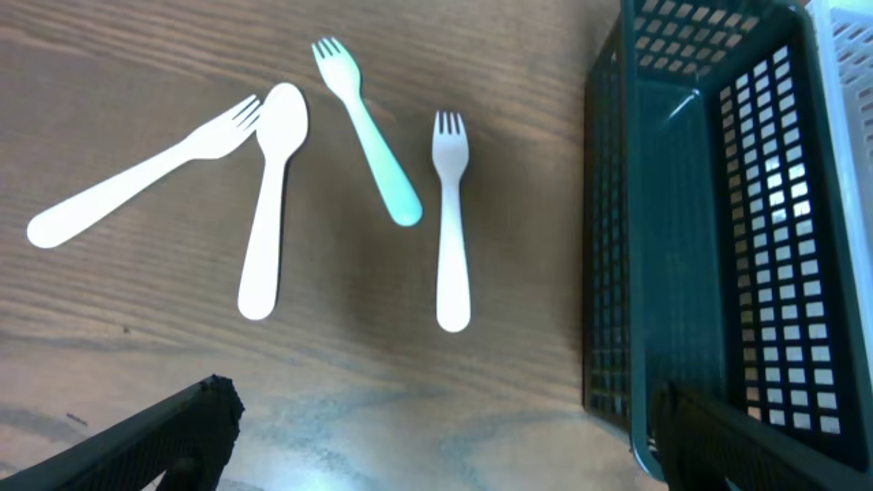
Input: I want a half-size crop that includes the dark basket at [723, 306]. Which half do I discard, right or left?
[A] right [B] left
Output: [B] left
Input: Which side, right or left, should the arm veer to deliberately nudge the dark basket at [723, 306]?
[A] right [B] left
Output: [A] right
